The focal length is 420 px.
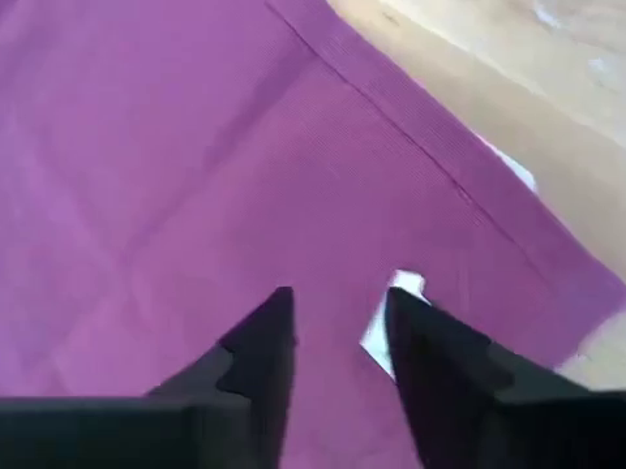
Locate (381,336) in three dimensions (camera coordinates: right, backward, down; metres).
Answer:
(0.021, -0.132, 0.032)

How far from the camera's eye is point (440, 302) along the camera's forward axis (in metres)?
0.13

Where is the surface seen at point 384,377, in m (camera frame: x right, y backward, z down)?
(0.022, -0.132, 0.044)

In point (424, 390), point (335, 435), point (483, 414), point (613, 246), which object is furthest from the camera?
point (335, 435)

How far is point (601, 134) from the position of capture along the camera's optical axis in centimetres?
11.5

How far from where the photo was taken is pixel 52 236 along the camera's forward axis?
0.544ft

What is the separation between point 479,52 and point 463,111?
17 mm

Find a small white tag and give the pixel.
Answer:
[403,283]

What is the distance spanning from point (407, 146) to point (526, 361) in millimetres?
76

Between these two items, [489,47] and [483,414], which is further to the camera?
[489,47]

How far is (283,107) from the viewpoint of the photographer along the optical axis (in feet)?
0.45

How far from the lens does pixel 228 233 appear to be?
0.480 ft

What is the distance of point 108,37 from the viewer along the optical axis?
6.09 inches

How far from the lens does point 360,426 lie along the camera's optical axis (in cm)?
13.5

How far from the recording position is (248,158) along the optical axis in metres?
0.14

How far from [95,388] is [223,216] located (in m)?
0.09

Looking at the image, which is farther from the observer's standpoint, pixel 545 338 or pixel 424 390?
pixel 545 338

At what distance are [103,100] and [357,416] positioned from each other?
0.14 m
